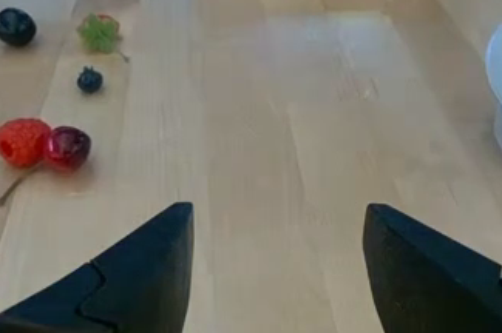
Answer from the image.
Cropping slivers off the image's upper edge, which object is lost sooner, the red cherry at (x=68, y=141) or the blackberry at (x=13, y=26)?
the blackberry
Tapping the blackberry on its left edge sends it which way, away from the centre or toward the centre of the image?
toward the centre
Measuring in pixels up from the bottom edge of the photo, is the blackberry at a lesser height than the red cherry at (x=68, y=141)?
no
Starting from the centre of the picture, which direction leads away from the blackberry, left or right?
right
